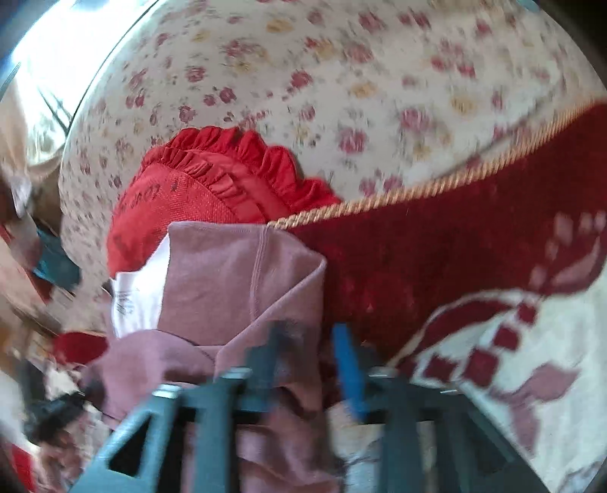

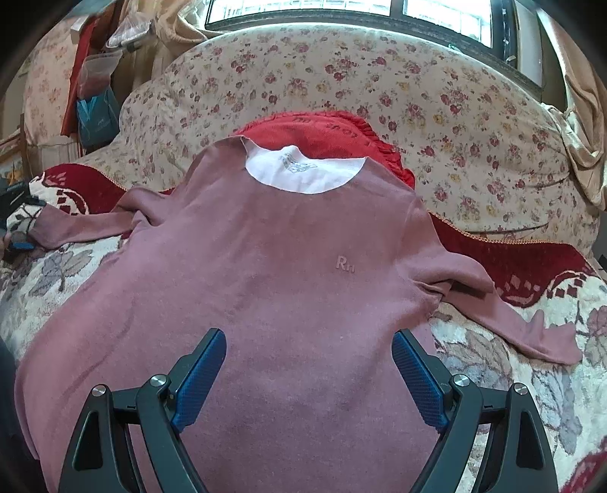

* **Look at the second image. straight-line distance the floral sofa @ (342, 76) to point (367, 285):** 45.4 centimetres
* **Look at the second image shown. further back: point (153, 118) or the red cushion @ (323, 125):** point (153, 118)
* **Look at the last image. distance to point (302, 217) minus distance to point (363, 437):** 14.3 centimetres
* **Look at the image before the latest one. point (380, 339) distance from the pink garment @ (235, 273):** 11.1 centimetres
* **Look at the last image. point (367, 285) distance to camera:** 23.5 centimetres
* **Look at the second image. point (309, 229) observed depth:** 25.7 centimetres
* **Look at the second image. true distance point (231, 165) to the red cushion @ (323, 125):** 15.9 centimetres
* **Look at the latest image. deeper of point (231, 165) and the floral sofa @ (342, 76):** the floral sofa @ (342, 76)
